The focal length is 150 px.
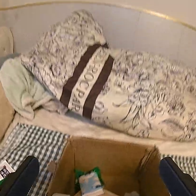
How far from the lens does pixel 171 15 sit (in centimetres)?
96.4

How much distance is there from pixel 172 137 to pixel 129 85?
284 mm

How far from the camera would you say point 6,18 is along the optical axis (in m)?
1.200

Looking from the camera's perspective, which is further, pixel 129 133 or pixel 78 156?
pixel 129 133

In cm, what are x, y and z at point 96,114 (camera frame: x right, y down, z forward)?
(-0.5, 5.8, 53.4)

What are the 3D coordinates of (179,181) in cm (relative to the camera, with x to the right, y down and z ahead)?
(5.2, 5.0, 7.0)

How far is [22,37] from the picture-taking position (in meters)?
1.298

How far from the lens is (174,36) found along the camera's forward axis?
1035 millimetres

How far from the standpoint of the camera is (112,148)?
343 millimetres

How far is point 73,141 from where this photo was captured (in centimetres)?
33.4

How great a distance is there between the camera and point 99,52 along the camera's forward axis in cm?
60.4

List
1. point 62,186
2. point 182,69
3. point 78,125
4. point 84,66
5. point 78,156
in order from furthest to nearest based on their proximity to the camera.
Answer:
point 182,69, point 78,125, point 84,66, point 78,156, point 62,186

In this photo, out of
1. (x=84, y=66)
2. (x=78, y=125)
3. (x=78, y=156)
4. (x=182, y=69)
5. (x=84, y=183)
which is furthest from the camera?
(x=182, y=69)

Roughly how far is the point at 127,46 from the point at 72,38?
23.82 inches

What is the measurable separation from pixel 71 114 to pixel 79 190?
376 mm

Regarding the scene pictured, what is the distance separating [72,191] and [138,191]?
0.191m

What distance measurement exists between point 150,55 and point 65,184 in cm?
76.3

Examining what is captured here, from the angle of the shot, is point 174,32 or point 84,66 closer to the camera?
point 84,66

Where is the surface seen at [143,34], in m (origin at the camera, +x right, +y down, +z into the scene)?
(0.372, -0.536, 1.091)

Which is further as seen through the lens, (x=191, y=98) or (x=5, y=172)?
(x=191, y=98)

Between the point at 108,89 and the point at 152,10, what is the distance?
3.030 ft

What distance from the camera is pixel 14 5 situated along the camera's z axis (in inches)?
45.08

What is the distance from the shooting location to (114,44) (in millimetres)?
1180
